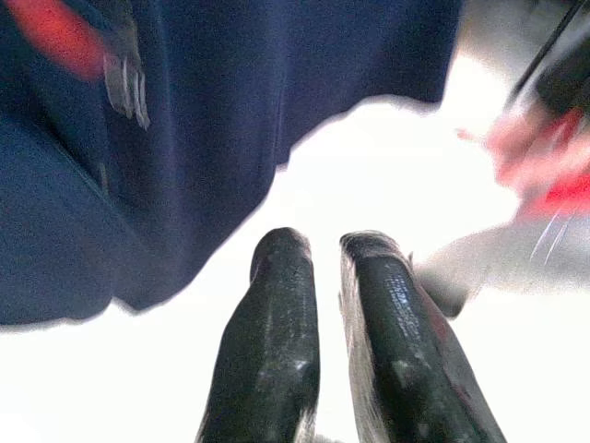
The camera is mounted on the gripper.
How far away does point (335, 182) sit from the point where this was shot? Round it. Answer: 93 cm
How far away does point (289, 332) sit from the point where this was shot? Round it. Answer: 6 cm
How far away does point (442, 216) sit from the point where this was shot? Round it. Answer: 93 cm
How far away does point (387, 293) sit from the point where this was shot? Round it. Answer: 6 cm
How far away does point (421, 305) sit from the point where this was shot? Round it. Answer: 6 cm
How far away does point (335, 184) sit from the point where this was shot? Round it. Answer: 92 cm
